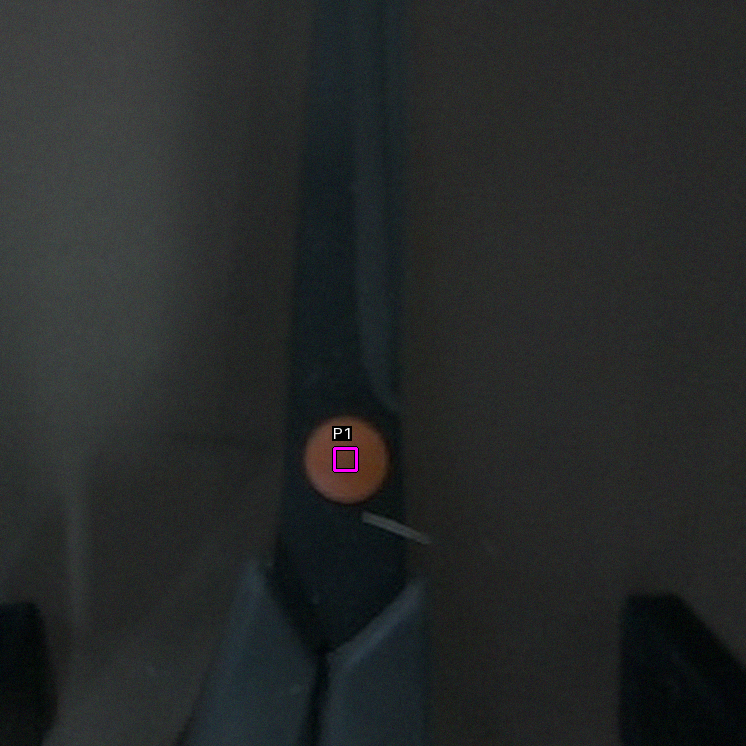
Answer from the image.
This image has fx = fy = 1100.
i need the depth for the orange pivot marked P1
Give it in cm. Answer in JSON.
{"answer_cm": 13.5}
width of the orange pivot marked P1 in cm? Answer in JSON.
{"answer_cm": 1.1}
